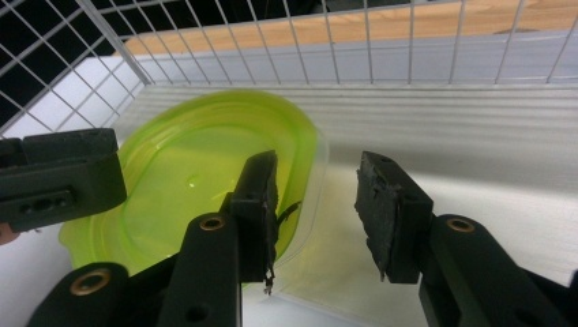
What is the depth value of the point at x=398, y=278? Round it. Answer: ~3 inches
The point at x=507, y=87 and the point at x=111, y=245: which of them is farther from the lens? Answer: The point at x=507, y=87
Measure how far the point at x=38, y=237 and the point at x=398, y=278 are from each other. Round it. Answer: ~11 inches
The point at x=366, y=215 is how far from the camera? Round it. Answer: ~4 inches
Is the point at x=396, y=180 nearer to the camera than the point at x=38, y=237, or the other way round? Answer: The point at x=396, y=180
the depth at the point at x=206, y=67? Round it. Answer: ~12 inches
